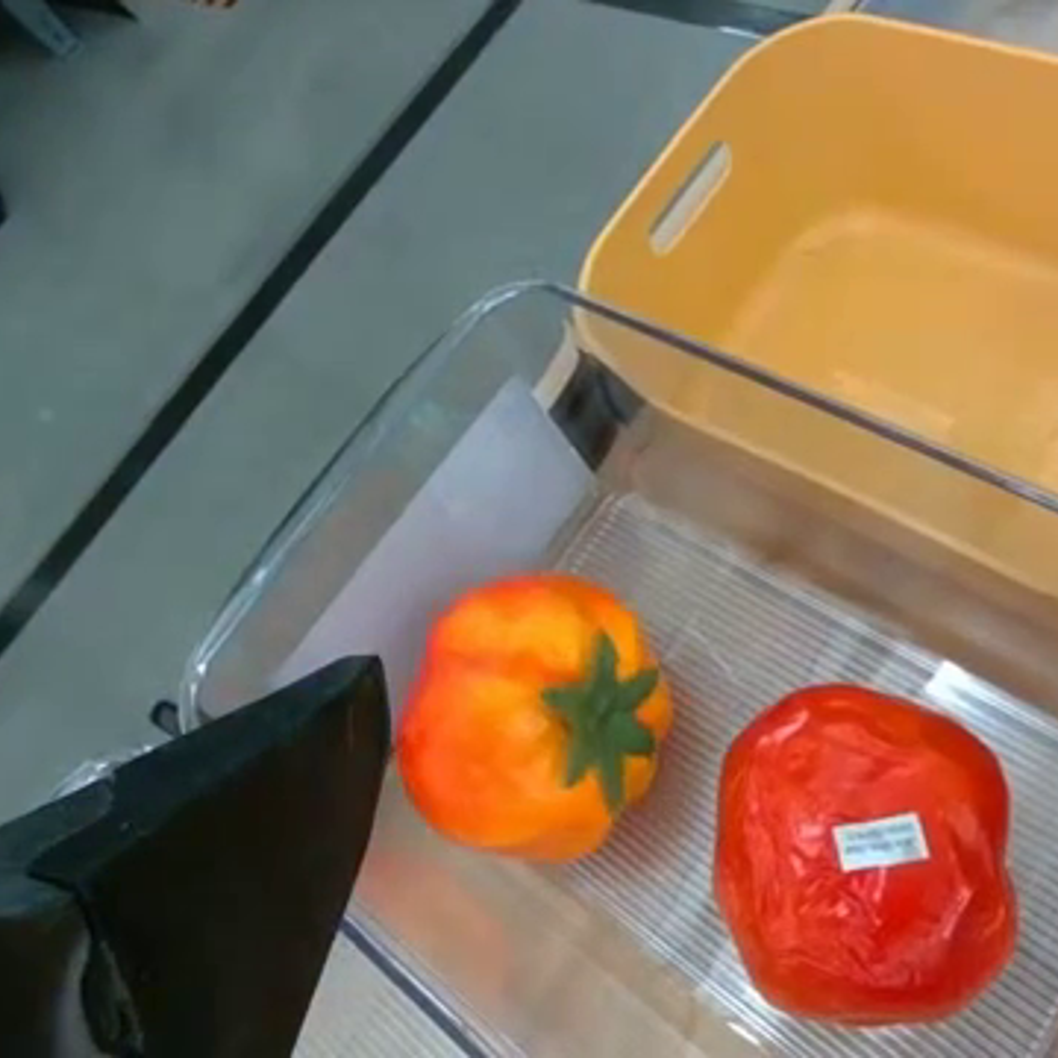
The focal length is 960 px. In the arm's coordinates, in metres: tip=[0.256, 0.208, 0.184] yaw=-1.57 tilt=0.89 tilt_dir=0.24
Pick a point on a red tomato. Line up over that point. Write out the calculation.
Red tomato: pixel (865, 847)
Where the gripper would land: (847, 879)
Offset right in the picture ≈ 0.004 m
Offset up in the picture ≈ 0.007 m
Picture right, in the arm's axes = (cos(yaw), sin(yaw)) = (cos(-1.57), sin(-1.57)) = (0.001, -1.000)
Picture up, in the arm's axes = (-sin(yaw), cos(yaw)) = (1.000, 0.001)
Move = offset right × picture right + offset up × picture up = 0.004 × (0.001, -1.000) + 0.007 × (1.000, 0.001) = (0.007, -0.004) m
New position = tip + move = (0.256, 0.208) + (0.007, -0.004) = (0.263, 0.204) m
Distance to move = √(0.007² + (-0.004)²) = 0.008 m
Already lined up (within 0.02 m)? 0.008 < 0.02, so yes
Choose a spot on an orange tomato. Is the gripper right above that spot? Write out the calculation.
Orange tomato: pixel (536, 709)
Where the gripper would land: (847, 879)
Offset right in the picture ≈ -0.075 m
Offset up in the picture ≈ 0.045 m
Picture right, in the arm's axes = (cos(yaw), sin(yaw)) = (cos(-1.57), sin(-1.57)) = (0.001, -1.000)
Picture up, in the arm's axes = (-sin(yaw), cos(yaw)) = (1.000, 0.001)
Move = offset right × picture right + offset up × picture up = -0.075 × (0.001, -1.000) + 0.045 × (1.000, 0.001) = (0.045, 0.075) m
New position = tip + move = (0.256, 0.208) + (0.045, 0.075) = (0.301, 0.283) m
Distance to move = √(0.045² + 0.075²) = 0.087 m
Lined up (within 0.02 m)? 0.087 ≥ 0.02, so no
